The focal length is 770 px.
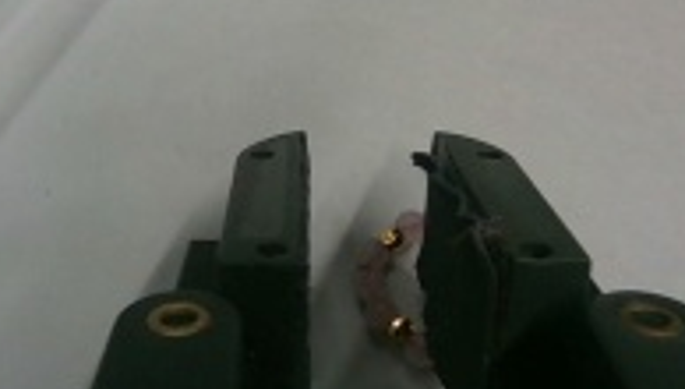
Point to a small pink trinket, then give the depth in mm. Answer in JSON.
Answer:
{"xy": [383, 281], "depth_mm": 112}

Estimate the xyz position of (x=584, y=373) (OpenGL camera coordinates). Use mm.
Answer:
(21, -15, -67)

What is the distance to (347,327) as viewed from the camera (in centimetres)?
11.0

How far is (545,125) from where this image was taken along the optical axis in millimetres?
129

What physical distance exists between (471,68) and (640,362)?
0.078 m

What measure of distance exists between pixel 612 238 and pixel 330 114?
0.048m

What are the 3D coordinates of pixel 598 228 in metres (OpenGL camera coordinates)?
(0.039, -0.005, -0.121)

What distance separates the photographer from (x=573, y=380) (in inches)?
2.75

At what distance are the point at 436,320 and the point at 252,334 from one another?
0.093ft

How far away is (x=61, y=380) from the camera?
0.102m

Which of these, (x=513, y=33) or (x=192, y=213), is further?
(x=513, y=33)

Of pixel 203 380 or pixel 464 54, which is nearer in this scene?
pixel 203 380

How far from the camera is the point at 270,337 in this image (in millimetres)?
74

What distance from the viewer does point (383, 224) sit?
0.385 ft

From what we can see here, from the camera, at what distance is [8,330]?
104mm

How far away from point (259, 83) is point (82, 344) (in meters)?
0.050

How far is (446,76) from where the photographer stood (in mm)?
131

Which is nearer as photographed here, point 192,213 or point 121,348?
point 121,348
